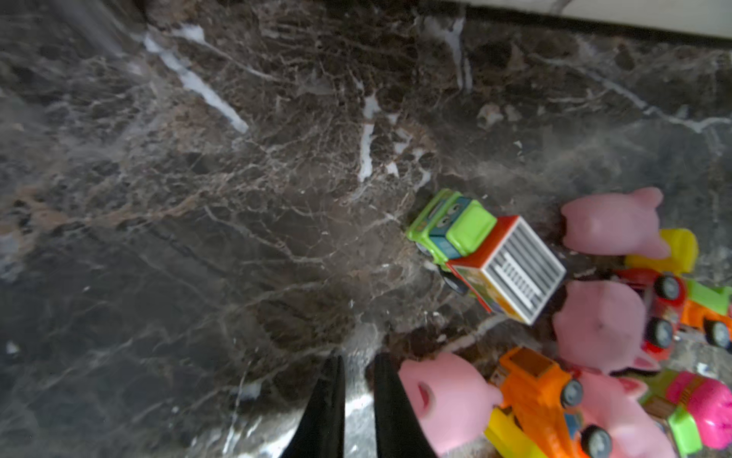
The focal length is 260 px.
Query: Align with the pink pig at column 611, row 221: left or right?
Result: right
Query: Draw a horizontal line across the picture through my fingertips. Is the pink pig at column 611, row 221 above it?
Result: yes
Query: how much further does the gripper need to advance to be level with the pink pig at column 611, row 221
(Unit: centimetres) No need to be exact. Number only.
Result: 5
